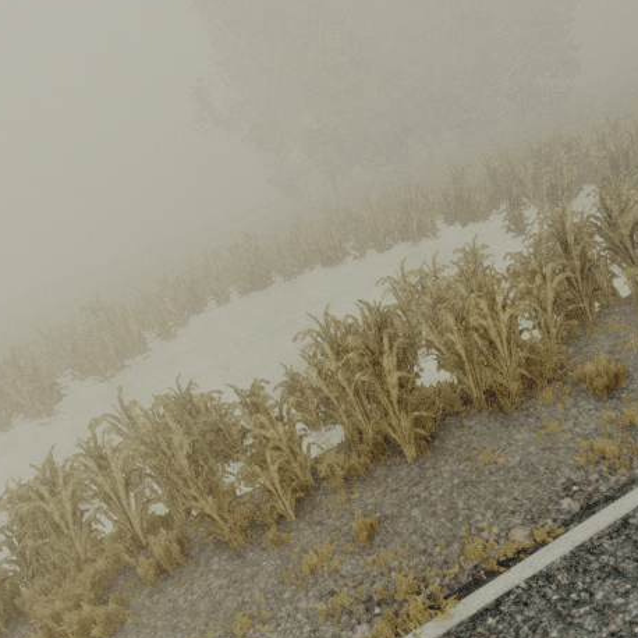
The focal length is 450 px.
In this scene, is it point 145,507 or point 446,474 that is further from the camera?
point 145,507

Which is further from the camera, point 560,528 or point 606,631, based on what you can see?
point 560,528

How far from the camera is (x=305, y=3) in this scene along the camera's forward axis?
92.7ft

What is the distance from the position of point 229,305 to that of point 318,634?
1586 centimetres

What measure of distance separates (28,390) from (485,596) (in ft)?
46.3

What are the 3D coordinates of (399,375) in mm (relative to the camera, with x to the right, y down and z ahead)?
(929, 664, 4970)

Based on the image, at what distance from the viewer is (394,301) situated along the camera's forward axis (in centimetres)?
1365

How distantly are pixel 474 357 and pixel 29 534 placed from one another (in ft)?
21.6

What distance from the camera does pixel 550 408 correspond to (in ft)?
18.0

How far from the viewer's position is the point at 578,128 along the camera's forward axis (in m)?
26.5

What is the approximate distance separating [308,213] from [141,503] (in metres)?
28.4

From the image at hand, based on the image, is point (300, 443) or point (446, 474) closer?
point (446, 474)

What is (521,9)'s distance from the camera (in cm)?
3409

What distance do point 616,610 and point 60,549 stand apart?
21.2 feet

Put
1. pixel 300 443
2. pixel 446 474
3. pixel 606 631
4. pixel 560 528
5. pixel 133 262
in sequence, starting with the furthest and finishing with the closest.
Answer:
pixel 133 262 → pixel 300 443 → pixel 446 474 → pixel 560 528 → pixel 606 631

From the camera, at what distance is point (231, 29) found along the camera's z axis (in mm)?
27458

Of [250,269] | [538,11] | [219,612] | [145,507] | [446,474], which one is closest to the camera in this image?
[219,612]

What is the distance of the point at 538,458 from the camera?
4778mm

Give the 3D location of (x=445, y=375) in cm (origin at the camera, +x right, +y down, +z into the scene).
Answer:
(257, 117, 870)

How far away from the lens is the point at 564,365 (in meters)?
6.22

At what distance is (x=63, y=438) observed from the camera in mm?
12654
